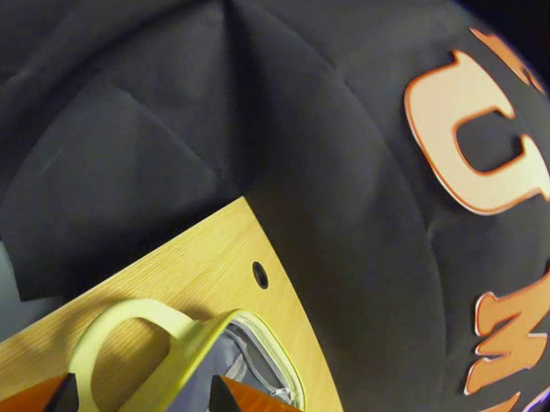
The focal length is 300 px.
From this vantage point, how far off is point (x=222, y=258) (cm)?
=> 44 cm.
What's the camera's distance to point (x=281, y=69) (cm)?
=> 55 cm.
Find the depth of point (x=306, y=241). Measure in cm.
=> 66 cm.
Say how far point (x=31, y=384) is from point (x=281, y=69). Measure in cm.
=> 65 cm.
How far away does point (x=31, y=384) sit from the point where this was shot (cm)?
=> 10 cm.
